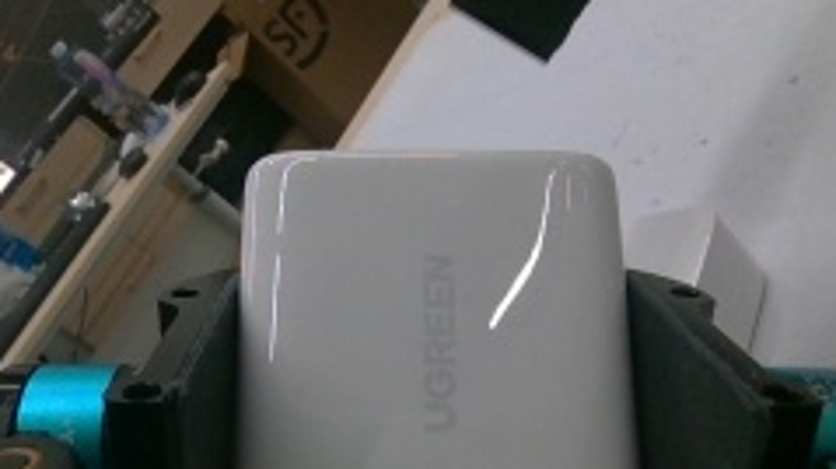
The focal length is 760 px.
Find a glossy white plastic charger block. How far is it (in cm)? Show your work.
Position in the image: (438, 453)
Edge pixels: (243, 360), (627, 360)
Apparent size = 627 − 243 = 384 px
Physical size ≈ 3.9 cm
Distance = focal length × physical size ÷ apparent size = 760 × 3.9 ÷ 384 = 7.7 cm
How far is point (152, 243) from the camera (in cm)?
222.8
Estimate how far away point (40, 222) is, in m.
2.41
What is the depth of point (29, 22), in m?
1.70
